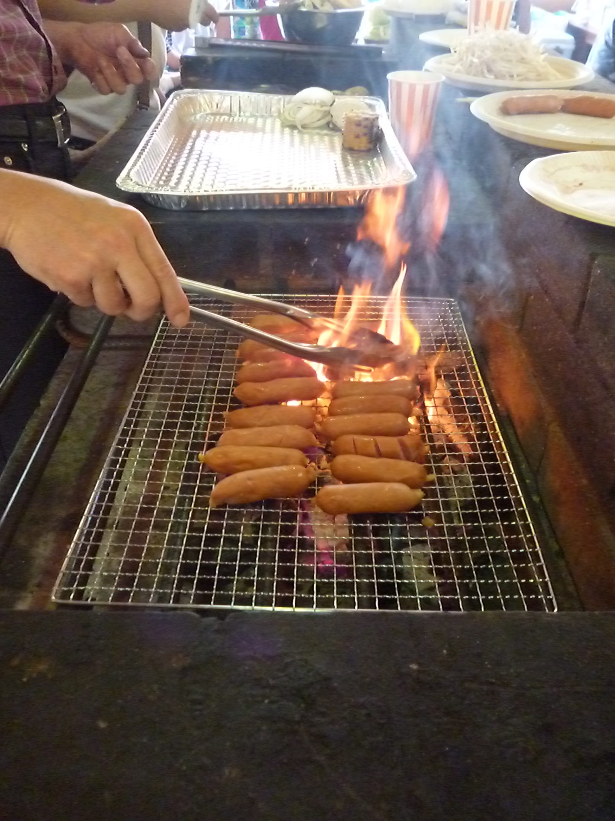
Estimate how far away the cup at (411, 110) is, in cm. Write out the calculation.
Edge pixels: (430, 72), (411, 162)
Actual size ≈ 10.5 cm
Size in pixels = √((430 − 411)² + (162 − 72)²) = 92 px
Focal length ≈ 660 px
Depth = focal length × actual size / size in pixels = 660 × 10.5 / 92 = 75.3 cm
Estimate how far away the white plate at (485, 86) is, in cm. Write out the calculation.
Edge pixels: (426, 71), (593, 73)
Actual size ≈ 26.3 cm
Size in pixels = √((593 − 426)² + (73 − 71)²) = 167 px
Depth = focal length × actual size / size in pixels = 660 × 26.3 / 167 = 103.9 cm
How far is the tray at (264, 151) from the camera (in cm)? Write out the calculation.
Edge pixels: (116, 178), (415, 178)
Actual size ≈ 32.6 cm
Size in pixels = 415 − 116 = 299 px
Depth = focal length × actual size / size in pixels = 660 × 32.6 / 299 = 72.0 cm
